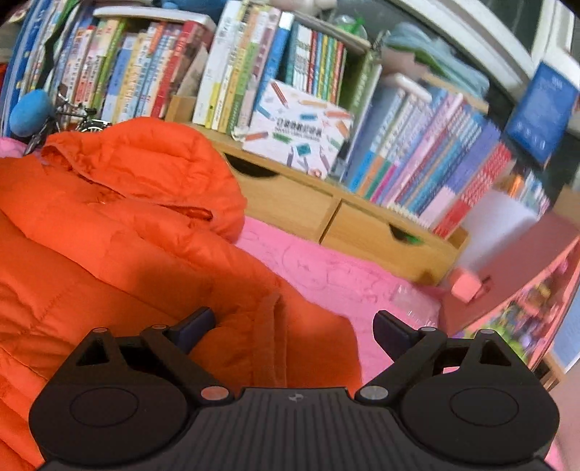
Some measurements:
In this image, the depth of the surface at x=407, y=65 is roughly 298 millimetres.
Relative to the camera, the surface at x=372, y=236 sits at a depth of 371 millimetres.
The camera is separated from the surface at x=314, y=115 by 298 millimetres.
